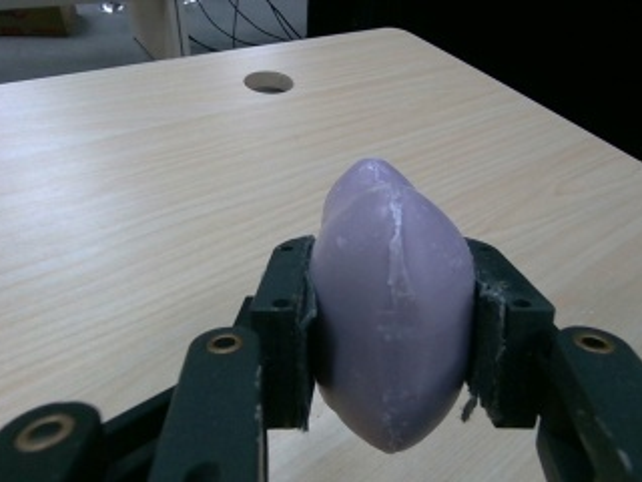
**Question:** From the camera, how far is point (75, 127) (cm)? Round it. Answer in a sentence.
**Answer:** From the viewpoint of this photo, point (75, 127) is 37 cm away.

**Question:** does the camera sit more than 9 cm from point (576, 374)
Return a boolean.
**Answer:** False

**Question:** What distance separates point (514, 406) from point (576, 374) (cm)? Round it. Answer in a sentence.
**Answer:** The vector from point (514, 406) to point (576, 374) has a length of 2 cm.

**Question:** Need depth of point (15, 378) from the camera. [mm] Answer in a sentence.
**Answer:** The distance from the camera to point (15, 378) is 210 mm.

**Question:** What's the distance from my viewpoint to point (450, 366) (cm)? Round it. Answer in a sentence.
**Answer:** From the viewpoint of this photo, point (450, 366) is 8 cm away.

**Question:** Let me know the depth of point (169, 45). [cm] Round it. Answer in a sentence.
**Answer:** Point (169, 45) appears at a camera distance of 192 cm.

